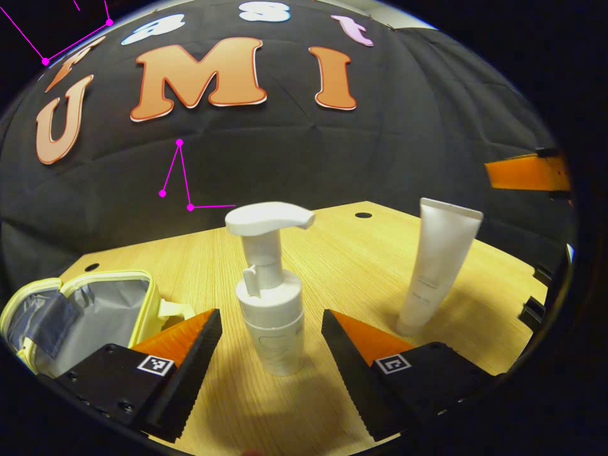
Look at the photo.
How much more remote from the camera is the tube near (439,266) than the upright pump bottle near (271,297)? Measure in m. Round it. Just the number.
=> 0.04
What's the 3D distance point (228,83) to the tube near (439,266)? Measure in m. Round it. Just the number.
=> 0.63
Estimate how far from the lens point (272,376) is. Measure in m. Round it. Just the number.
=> 0.16
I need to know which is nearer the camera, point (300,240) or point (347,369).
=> point (347,369)
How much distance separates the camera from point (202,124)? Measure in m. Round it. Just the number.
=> 0.42
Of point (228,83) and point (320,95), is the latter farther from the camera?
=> yes
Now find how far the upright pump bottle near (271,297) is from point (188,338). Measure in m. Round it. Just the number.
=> 0.06
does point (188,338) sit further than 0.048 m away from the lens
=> yes
